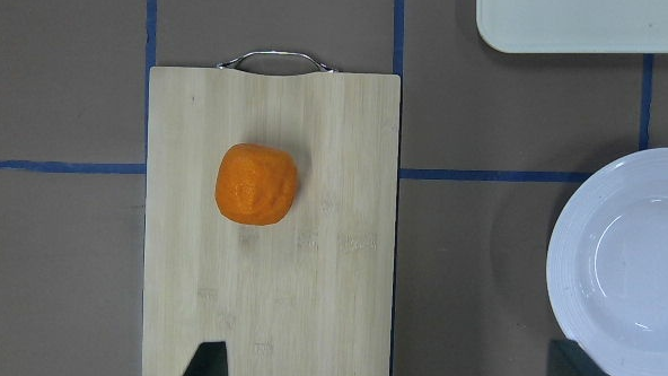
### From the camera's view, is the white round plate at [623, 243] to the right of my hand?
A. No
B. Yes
B

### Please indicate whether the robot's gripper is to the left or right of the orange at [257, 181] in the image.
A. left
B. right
B

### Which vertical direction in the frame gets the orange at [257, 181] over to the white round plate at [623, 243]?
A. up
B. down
B

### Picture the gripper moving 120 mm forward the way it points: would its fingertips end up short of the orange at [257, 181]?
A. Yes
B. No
A

